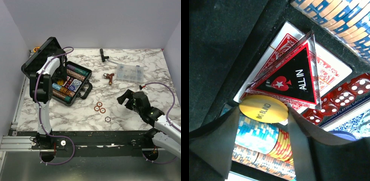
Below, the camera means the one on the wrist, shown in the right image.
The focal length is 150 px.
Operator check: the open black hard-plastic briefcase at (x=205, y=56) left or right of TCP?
left
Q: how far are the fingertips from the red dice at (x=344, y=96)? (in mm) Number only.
77
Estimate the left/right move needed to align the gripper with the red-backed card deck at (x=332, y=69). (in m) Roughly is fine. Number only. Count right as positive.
0.06
